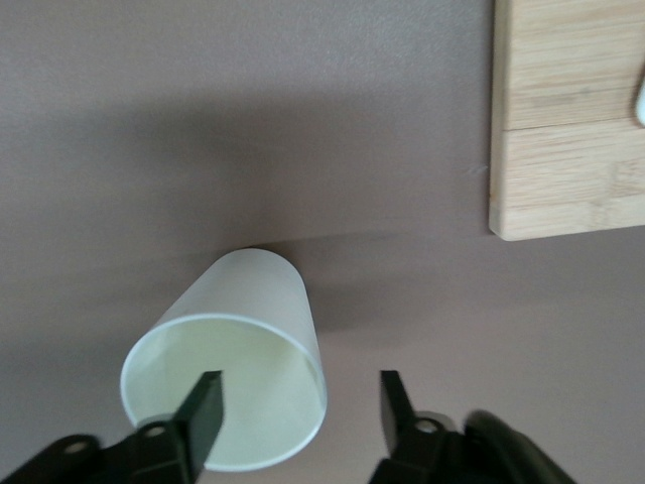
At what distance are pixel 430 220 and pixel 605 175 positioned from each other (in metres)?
0.08

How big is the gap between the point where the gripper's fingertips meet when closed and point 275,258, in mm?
67

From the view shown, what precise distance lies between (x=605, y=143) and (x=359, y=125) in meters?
0.11

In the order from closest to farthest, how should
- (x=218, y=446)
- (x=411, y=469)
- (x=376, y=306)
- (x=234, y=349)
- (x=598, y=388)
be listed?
(x=411, y=469) < (x=218, y=446) < (x=234, y=349) < (x=376, y=306) < (x=598, y=388)

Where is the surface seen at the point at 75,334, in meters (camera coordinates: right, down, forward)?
(-0.145, 0.053, 0.224)

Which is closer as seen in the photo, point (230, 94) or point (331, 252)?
point (230, 94)

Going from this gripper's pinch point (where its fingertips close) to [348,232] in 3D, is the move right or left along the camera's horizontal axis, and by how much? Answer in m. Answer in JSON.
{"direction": "right", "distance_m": 0.023}

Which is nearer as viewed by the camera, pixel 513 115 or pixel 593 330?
pixel 513 115

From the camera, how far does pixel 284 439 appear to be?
0.514 ft

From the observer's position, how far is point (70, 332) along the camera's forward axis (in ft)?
0.73

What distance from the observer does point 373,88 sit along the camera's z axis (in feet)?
0.59

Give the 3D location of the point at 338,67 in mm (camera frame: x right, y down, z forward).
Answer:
(6, -80, 175)

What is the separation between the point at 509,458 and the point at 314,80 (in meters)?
0.16

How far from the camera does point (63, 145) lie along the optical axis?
0.18 meters

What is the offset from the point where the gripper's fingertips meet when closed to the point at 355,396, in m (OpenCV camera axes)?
(0.030, 0.037, 0.083)

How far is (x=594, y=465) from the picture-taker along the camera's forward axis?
0.28 meters

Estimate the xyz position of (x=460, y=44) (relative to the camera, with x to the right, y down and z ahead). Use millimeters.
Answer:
(60, -89, 173)

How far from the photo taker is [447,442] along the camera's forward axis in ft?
0.35

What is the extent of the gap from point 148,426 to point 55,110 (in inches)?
5.97

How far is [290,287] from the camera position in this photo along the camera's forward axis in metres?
0.18

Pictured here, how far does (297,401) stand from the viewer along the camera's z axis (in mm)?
166

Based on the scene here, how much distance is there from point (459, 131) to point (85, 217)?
19.2 centimetres

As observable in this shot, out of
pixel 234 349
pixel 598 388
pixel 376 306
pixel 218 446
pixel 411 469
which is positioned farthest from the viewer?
pixel 598 388

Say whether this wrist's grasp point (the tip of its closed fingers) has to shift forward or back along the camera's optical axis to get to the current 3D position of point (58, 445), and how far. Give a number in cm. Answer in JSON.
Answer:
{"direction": "back", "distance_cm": 6.2}

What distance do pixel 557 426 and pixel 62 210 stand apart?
1.081 ft

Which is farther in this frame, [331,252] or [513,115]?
[331,252]

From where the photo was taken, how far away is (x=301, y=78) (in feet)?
0.58
